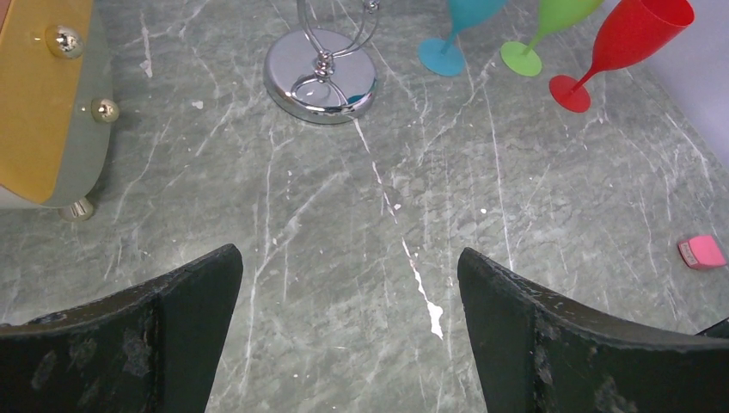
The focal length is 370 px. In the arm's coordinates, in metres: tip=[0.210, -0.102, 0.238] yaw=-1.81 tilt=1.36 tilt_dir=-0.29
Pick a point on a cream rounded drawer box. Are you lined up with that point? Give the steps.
Cream rounded drawer box: pixel (59, 111)
Where the gripper would land if lowered vertically: (297, 333)
Error right in the picture ≈ -0.198 m
Error up in the picture ≈ 0.132 m
Picture right, in the arm's axes = (cos(yaw), sin(yaw)) = (cos(-1.81), sin(-1.81)) = (-0.237, -0.972)
Picture up, in the arm's axes = (-sin(yaw), cos(yaw)) = (0.972, -0.237)
Move = error right × picture right + error up × picture up = -0.198 × (-0.237, -0.972) + 0.132 × (0.972, -0.237) = (0.175, 0.161) m
New position = tip + move = (0.210, -0.102) + (0.175, 0.161) = (0.385, 0.059) m
Length of the move = √(0.175² + 0.161²) = 0.238 m
Lined up (within 0.02 m)? 0.238 ≥ 0.02, so no
